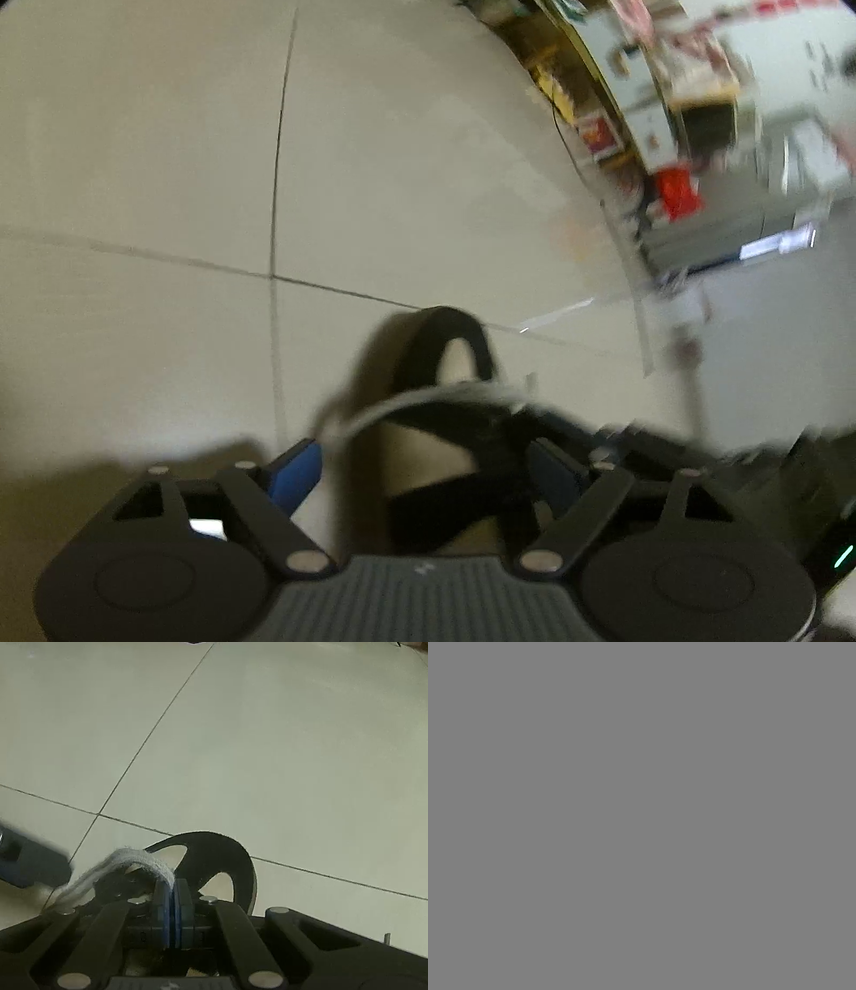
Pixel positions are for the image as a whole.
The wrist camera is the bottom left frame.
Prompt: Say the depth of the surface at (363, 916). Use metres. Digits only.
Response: 0.246

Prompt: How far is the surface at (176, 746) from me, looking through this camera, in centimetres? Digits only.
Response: 35.8

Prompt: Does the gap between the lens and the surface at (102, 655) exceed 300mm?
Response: yes

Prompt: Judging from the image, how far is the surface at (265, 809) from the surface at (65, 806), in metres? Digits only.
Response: 0.192

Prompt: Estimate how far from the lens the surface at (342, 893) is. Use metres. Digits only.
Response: 0.260

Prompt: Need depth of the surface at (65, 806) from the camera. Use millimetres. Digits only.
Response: 287

